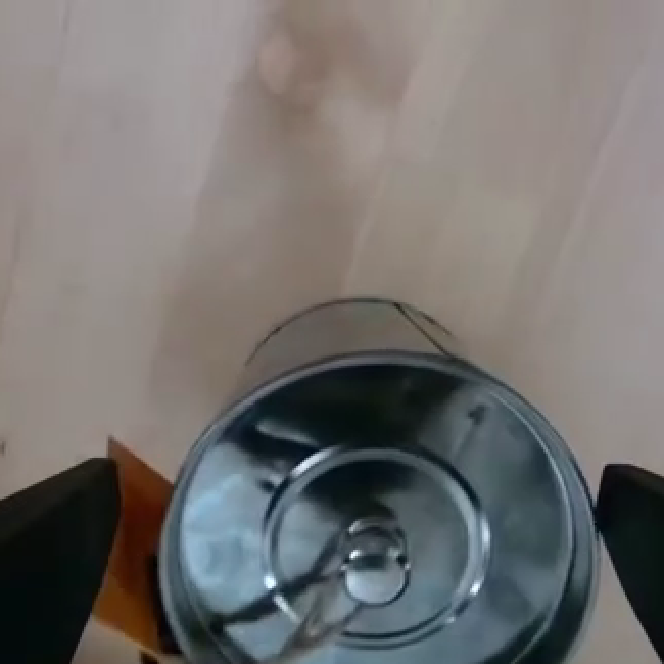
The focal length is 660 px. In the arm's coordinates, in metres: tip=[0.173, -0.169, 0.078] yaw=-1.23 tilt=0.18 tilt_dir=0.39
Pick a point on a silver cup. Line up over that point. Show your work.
Silver cup: at (374, 536)
Going straight down, the gripper lands at: (353, 484)
Offset right in the image ~ 0.003 m
Offset up in the image ~ -0.009 m
Image right, in the arm's axes = (cos(yaw), sin(yaw)) = (cos(-1.23), sin(-1.23)) = (0.334, -0.942)
Image up, in the arm's axes = (-sin(yaw), cos(yaw)) = (0.942, 0.334)
Move = offset right * image right + offset up * image up = 0.003 * (0.334, -0.942) + (-0.009) * (0.942, 0.334) = (-0.007, -0.006) m
New position = tip + move = (0.173, -0.169) + (-0.007, -0.006) = (0.166, -0.175) m
Length of the move = sqrt((-0.007)**2 + (-0.006)**2) = 0.009 m
Already lined up (within 0.02 m)? 0.009 < 0.02, so yes
